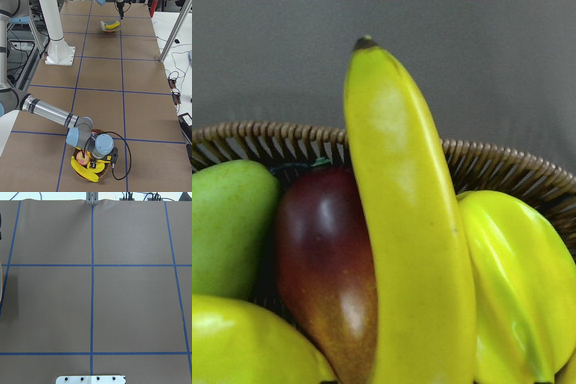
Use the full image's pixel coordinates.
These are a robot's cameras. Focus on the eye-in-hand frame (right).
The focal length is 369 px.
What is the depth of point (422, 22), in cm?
20.2
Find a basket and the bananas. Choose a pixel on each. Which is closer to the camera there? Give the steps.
Basket: at (531, 171), depth ≈ 17.3 cm
Bananas: at (402, 240), depth ≈ 12.8 cm
Compare the depths: 12.8 < 17.3
Closer to the camera: bananas
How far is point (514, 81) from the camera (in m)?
0.21
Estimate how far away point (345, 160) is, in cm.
18.1
